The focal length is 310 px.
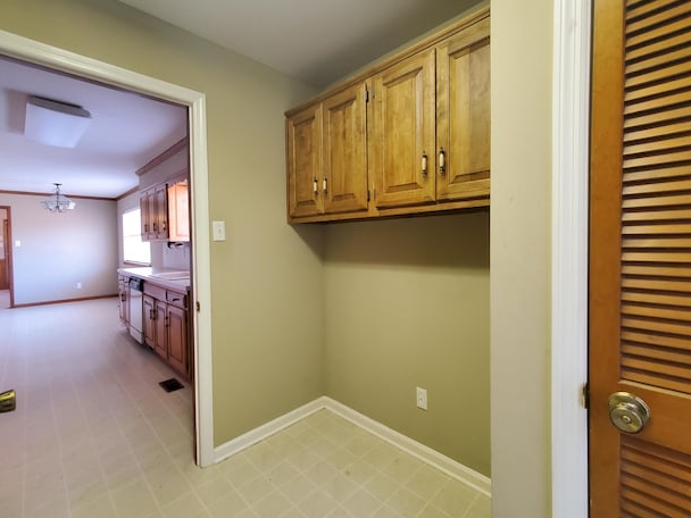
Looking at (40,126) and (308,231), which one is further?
(40,126)

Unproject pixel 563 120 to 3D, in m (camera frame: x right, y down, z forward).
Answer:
(0.52, -0.33, 0.74)

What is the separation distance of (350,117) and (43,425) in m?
2.99

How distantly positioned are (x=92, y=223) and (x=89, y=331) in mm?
3745

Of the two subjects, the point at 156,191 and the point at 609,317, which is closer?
the point at 609,317

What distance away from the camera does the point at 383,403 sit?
2.05m

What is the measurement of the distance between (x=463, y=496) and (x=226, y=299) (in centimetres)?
164

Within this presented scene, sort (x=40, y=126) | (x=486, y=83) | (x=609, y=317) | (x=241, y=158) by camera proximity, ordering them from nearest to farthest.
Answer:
(x=609, y=317), (x=486, y=83), (x=241, y=158), (x=40, y=126)

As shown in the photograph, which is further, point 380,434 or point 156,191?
point 156,191

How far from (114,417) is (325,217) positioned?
220 cm

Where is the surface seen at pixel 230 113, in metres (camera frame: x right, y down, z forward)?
(-0.70, -0.88, 1.85)

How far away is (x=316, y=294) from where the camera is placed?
2357mm

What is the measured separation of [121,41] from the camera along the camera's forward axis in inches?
56.8

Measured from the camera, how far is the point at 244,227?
1.95m

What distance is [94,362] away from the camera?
11.1 feet

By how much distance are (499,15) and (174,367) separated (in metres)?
3.47

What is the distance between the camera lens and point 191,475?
174 centimetres

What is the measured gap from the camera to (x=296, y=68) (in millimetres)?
2053

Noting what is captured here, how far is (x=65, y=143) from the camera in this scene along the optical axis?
3.11 metres

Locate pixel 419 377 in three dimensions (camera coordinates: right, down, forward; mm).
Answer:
(440, 702, 1854)

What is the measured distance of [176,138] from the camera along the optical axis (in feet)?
10.7

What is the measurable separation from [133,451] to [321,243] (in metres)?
1.79

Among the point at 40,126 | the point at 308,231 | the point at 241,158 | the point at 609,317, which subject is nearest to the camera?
the point at 609,317
